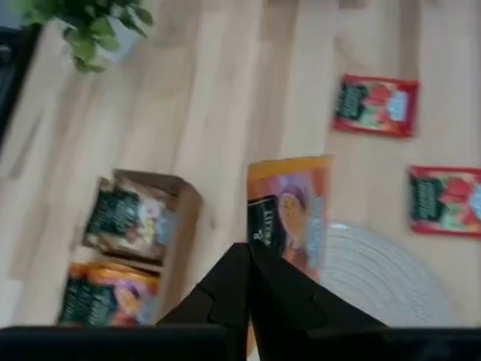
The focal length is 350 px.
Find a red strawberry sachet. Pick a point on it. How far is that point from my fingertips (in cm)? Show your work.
Where the fingertips would meet: pixel (250, 259), depth ≈ 11.0 cm
Red strawberry sachet: pixel (378, 99), depth ≈ 35.4 cm
Ahead = object depth − fingertip depth = 35.4 − 11.0 = 24.4 cm
Right of the fingertips ≈ 15.3 cm
Down from the fingertips ≈ -12.0 cm
Total distance = √(ahead² + right² + down²) = √(24.4² + 15.3² + (-12.0)²) = 31.2 cm
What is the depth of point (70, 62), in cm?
46.8
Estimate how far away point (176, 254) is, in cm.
31.7
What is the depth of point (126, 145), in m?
0.410
